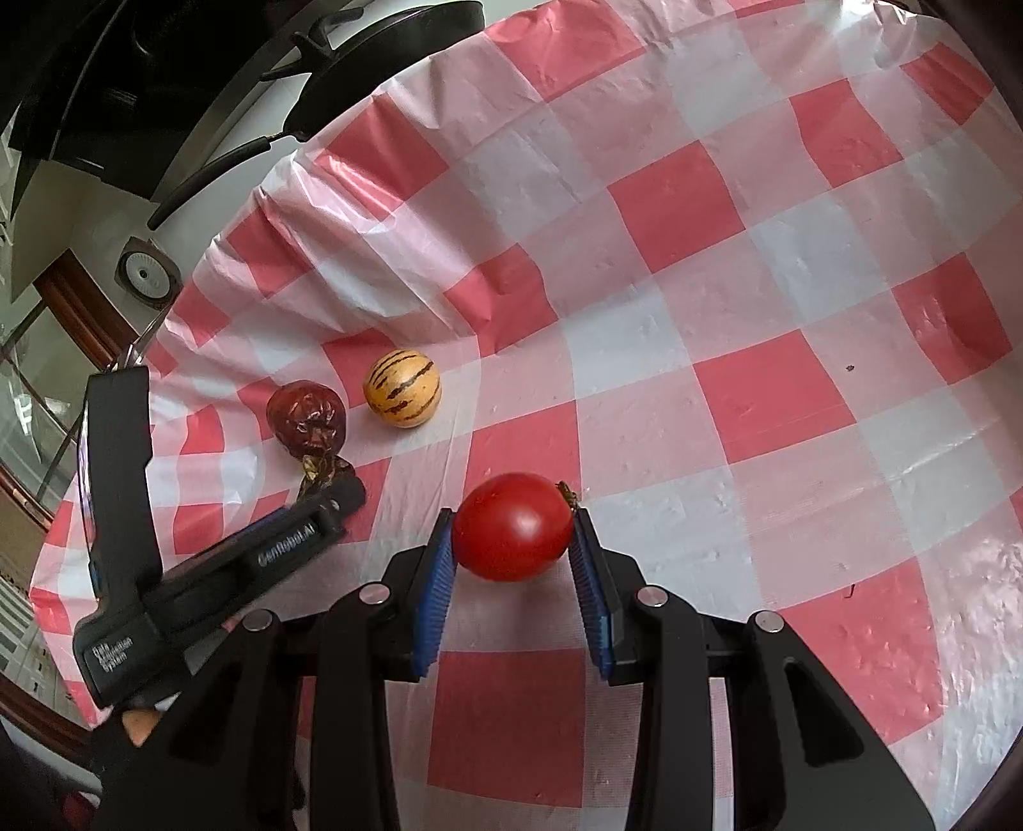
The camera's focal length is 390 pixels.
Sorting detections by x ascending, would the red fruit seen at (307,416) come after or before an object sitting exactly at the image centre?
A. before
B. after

A.

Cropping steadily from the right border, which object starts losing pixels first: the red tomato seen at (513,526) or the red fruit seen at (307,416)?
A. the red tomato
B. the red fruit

A.

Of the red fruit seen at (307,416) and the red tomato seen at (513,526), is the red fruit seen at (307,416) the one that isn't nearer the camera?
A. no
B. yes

B.

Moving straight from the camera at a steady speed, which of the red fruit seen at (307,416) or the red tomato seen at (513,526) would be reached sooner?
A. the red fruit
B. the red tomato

B.

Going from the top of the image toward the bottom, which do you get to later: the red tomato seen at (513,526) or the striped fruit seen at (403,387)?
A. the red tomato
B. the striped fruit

A.

